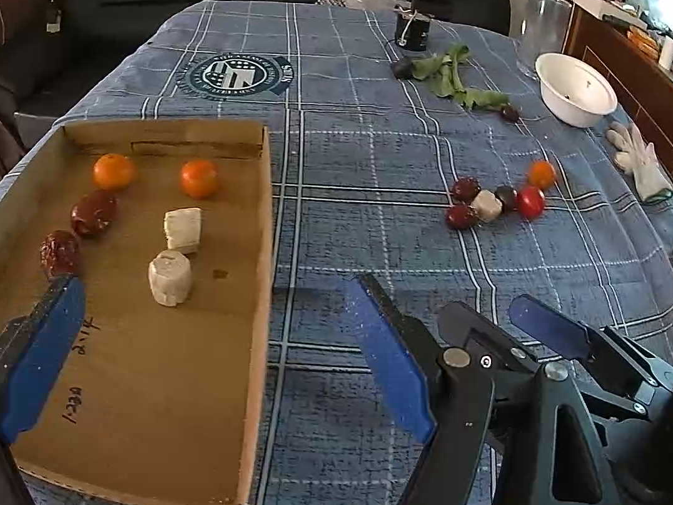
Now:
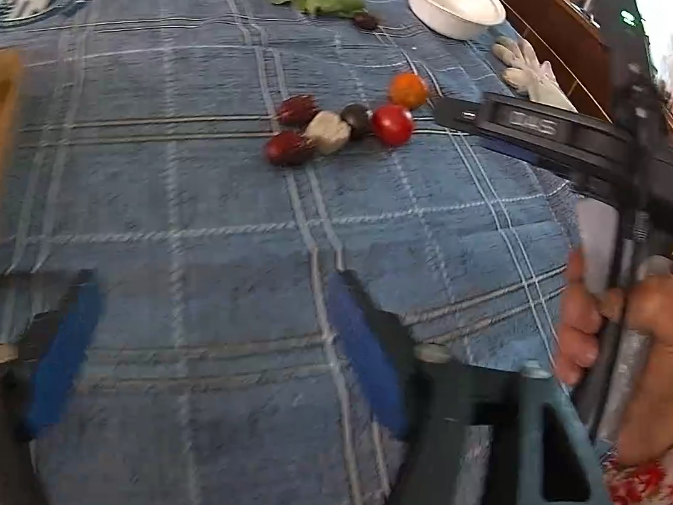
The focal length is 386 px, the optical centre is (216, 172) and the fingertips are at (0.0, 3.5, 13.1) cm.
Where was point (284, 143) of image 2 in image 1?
[458, 212]
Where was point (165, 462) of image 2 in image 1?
[373, 427]
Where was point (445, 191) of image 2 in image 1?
[564, 254]
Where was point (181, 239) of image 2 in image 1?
[392, 275]
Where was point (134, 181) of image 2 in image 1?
[356, 231]
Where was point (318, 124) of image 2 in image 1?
[480, 199]
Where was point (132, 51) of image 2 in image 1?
[341, 132]
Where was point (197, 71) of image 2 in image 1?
[392, 153]
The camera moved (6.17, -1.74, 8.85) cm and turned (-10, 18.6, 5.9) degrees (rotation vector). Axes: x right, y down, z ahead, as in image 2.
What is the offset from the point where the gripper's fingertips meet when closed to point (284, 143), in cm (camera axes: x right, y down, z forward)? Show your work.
Same point in image 1: (458, 212)
Lens distortion: too large to triangulate
Depth by eye: about 23.5 cm
Right of the camera = (x - centre x) * depth / focal length = (284 - 216) * 23.5 / 386 = 4.1 cm
Down from the camera = (y - centre y) * depth / focal length = (143 - 172) * 23.5 / 386 = -1.8 cm
From the fingertips = (right, down, depth) - fingertips = (4.1, -1.8, 23.5) - (0.0, 3.5, 13.1) = (4.1, -5.3, 10.4) cm
Would closing now pinch that exact spot? no
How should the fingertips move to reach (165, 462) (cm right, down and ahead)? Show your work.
Same point in image 1: (373, 427)
Lens distortion: large, but it mostly cancels out here
Without the rotation = (373, 427) rotated by (10, -18.6, -5.9) degrees = (251, 316)
Parallax in y = 316 - 462 = -146 px
Pixels from centre = 316 - 172 = 144 px
Depth = (focal length * move down - pixels from centre * move ahead) / parallax = (386 * (-1.74) - 144 * 8.85) / (-146) = (-671.64 - 1274.4) / (-146) = -1946.04 / (-146) = 13.3 cm
Right of the camera: about -2.2 cm
Down from the camera: about 12.7 cm
From the fingertips = (right, down, depth) - fingertips = (-2.2, 12.7, 13.3) - (0.0, 3.5, 13.1) = (-2.2, 9.2, 0.2) cm
Would closing now pinch that exact spot? no
